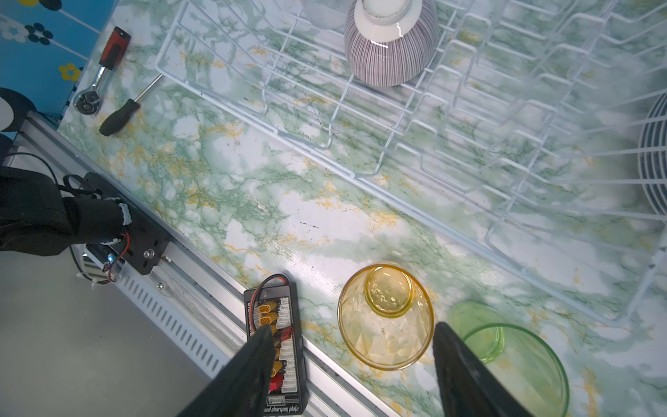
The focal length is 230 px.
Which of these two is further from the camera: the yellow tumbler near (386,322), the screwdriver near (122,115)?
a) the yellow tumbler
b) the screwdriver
b
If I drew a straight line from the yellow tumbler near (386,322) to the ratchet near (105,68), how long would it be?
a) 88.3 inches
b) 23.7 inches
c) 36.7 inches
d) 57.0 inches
b
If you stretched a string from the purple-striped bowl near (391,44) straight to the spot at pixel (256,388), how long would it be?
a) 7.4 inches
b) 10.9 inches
b
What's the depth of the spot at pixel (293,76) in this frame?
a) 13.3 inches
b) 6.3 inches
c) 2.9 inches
a
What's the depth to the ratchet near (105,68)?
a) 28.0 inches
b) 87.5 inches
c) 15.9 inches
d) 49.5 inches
c
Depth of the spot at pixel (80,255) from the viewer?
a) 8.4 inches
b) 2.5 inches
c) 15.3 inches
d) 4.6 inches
c
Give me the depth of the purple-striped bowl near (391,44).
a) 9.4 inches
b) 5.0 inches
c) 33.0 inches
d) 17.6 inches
a
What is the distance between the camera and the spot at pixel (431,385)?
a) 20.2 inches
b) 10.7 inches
b
